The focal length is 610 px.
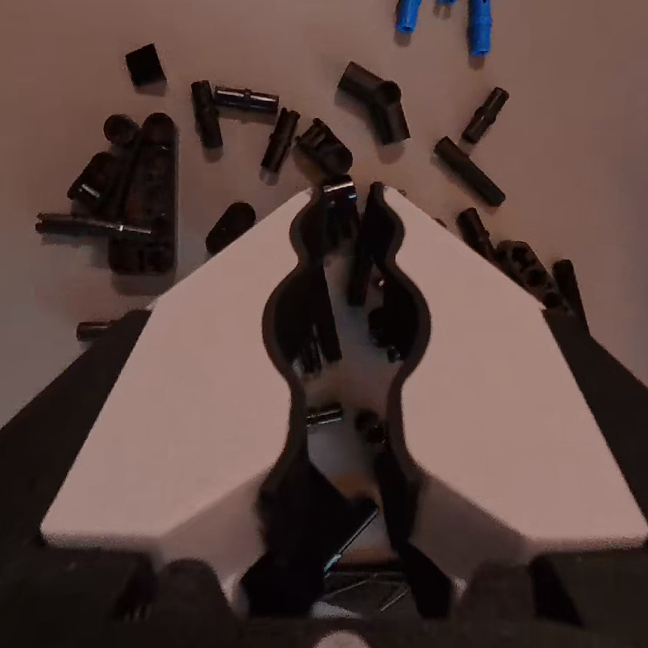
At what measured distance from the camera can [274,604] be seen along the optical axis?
0.17 m

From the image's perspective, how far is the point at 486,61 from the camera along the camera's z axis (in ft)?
0.51

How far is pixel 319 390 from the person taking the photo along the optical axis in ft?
0.55

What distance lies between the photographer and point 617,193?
0.550ft

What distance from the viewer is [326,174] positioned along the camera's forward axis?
157 mm

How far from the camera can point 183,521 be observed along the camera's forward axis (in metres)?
0.07

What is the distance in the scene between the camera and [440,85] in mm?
156

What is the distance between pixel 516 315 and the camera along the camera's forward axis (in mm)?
93
